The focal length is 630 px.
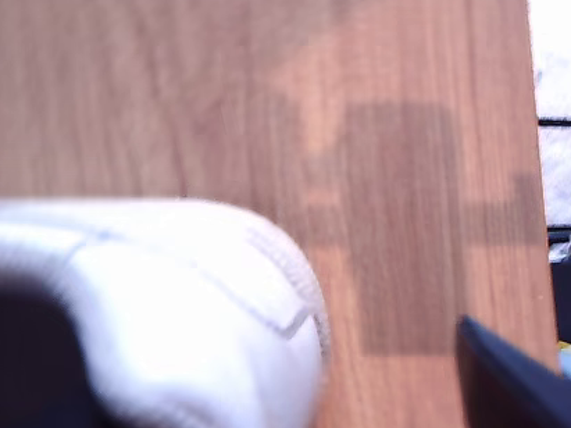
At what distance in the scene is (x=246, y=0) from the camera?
0.18 m

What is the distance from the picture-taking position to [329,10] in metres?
0.18

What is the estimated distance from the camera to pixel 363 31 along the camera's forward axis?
0.585 feet

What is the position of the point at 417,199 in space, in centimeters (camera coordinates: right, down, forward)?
(3.8, -0.4, 17.9)

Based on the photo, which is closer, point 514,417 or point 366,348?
point 514,417

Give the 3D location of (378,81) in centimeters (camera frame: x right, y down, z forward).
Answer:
(2.7, -3.8, 17.9)

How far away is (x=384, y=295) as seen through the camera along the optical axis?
0.18 metres

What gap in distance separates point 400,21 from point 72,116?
97mm

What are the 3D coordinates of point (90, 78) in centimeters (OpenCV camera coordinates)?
(-5.5, -3.9, 18.3)

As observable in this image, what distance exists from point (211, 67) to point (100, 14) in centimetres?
3.5

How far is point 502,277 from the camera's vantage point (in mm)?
178

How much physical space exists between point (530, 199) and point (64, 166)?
13.3 centimetres

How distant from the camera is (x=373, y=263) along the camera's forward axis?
0.18 meters

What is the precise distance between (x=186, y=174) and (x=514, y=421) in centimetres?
11.3

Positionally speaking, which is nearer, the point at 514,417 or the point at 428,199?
the point at 514,417

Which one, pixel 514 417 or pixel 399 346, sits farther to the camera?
pixel 399 346

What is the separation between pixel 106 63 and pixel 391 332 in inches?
4.40

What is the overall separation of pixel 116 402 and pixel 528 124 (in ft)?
0.45

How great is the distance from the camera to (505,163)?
177mm

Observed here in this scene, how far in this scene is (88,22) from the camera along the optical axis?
0.18 meters

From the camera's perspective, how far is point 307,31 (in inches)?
7.05
